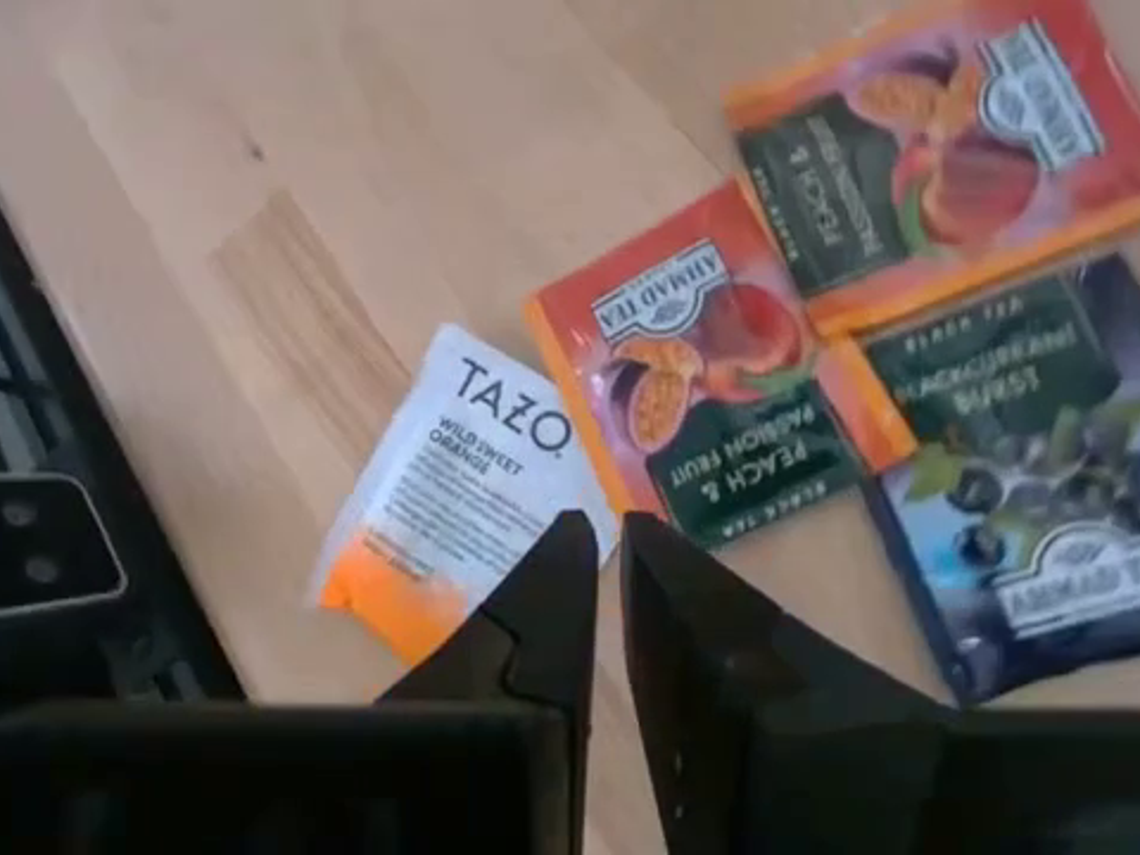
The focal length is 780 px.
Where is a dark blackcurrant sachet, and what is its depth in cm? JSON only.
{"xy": [1091, 549], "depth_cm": 14.9}
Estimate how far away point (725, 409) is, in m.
0.175
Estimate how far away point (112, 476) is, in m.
0.236
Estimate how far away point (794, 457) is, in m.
0.168
